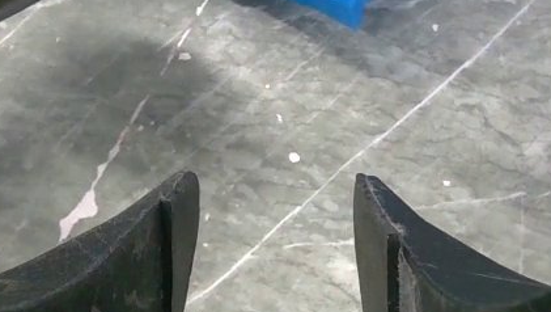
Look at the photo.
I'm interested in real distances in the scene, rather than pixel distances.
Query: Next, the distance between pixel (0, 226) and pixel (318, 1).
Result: 10.5 inches
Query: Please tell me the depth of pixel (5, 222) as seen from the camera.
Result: 15.9 inches
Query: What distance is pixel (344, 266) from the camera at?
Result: 13.8 inches
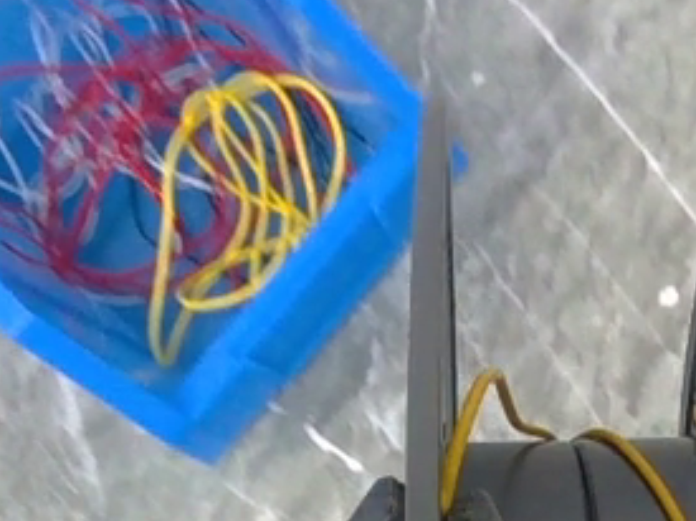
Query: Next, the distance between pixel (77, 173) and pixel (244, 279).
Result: 3.8 inches
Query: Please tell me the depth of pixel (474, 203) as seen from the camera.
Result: 17.6 inches
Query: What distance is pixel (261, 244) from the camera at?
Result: 18.3 inches
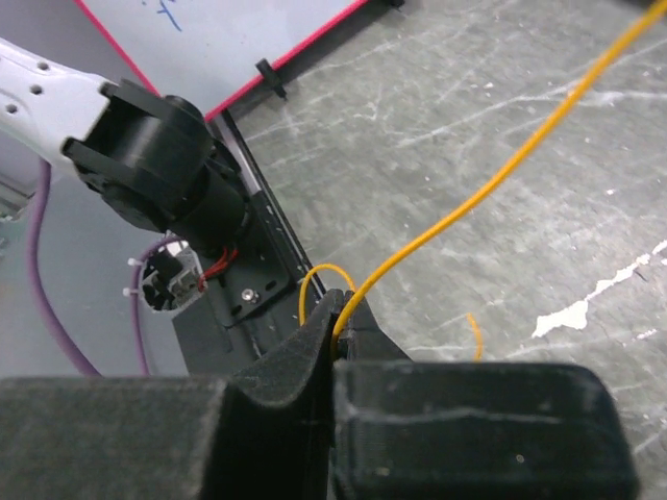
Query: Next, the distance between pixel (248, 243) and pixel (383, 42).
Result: 9.9 inches
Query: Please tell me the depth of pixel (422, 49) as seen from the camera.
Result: 17.0 inches
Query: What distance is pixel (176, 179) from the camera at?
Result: 12.4 inches
